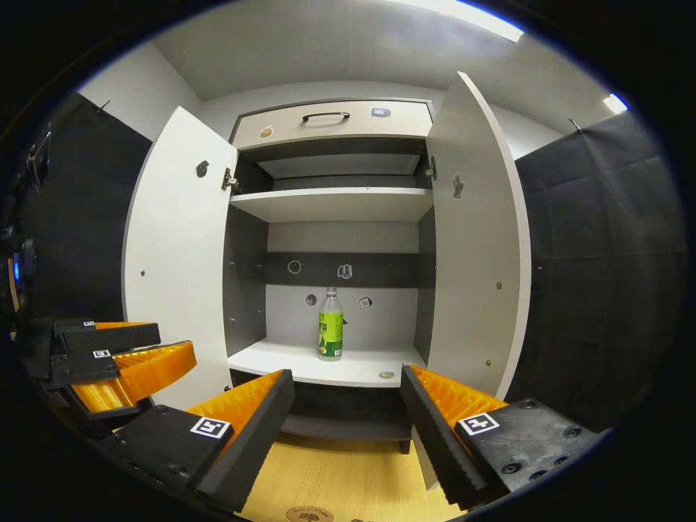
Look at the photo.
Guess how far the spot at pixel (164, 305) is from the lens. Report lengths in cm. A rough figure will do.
29 cm
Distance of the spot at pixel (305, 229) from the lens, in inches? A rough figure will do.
29 in
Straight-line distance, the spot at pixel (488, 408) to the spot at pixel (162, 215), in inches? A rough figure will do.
18 in
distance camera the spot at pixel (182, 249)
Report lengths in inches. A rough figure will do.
14 in
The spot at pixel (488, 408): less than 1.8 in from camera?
no
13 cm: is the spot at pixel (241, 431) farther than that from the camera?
no
